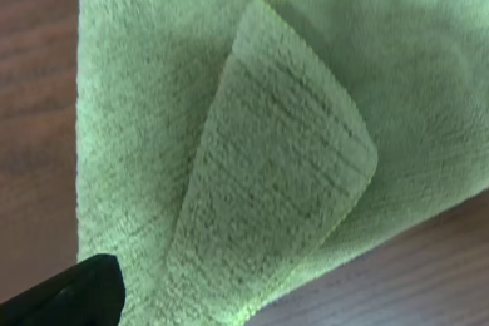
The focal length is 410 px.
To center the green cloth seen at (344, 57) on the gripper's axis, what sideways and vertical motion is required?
0.6 inches right / 1.2 inches up

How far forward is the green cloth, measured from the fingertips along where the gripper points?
3.2 inches

